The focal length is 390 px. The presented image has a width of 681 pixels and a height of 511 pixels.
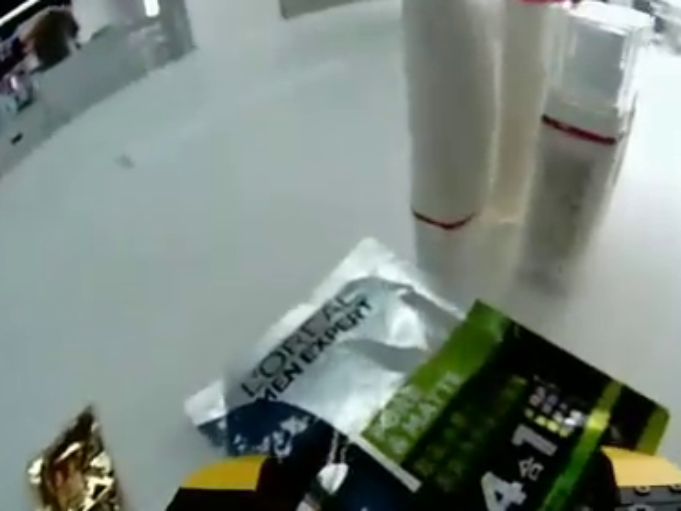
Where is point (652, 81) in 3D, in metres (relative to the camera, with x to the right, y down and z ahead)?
(0.417, -0.266, 0.375)

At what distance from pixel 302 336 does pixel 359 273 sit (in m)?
0.042

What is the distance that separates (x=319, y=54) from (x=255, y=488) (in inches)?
22.49

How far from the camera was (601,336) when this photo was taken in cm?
13.5

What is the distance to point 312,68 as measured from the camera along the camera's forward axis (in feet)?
1.538

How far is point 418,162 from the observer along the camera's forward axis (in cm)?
14.2

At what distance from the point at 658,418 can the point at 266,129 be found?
348 mm

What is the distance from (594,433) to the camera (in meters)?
0.104

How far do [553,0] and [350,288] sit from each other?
15.5 cm

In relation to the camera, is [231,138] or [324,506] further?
[231,138]

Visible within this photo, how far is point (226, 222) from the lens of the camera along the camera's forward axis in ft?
0.786

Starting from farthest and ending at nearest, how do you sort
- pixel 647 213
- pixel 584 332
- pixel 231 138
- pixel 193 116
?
pixel 193 116
pixel 231 138
pixel 647 213
pixel 584 332

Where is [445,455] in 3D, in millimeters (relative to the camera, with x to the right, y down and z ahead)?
(33, 66, 113)

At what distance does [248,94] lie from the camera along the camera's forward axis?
1.422 ft

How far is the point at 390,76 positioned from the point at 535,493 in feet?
1.344

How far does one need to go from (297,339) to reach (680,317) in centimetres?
18.0

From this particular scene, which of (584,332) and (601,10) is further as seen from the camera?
(584,332)

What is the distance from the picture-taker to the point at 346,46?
540 millimetres

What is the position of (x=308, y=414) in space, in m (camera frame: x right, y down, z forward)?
(-0.014, 0.058, 0.135)

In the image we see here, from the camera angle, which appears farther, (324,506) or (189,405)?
(189,405)

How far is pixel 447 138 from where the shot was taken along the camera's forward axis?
4.98 inches

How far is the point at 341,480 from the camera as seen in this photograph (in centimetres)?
11.4

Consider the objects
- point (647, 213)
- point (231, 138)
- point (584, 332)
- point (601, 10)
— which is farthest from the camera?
point (231, 138)
